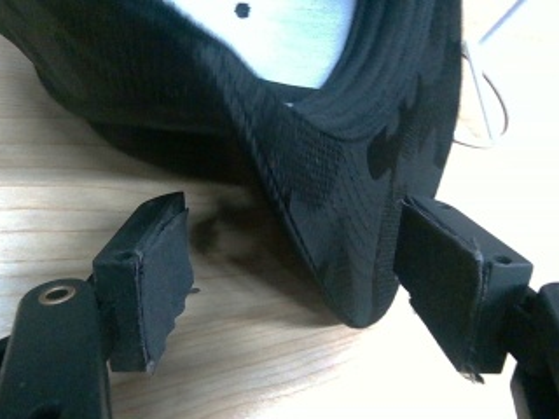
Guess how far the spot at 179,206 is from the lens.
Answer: I'd estimate 9.2 centimeters.
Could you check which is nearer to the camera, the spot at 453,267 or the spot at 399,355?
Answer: Looks like the spot at 453,267.
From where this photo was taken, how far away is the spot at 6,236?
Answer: 11.3 centimeters from the camera.
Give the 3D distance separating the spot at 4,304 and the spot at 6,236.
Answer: Somewhere around 2.2 centimeters.
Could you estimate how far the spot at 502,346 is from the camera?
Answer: Close to 7.6 centimeters.
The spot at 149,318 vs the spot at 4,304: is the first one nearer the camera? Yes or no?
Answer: yes
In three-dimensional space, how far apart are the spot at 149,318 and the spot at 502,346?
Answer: Looks like 6.9 centimeters.
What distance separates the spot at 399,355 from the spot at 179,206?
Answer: Roughly 10.8 centimeters.
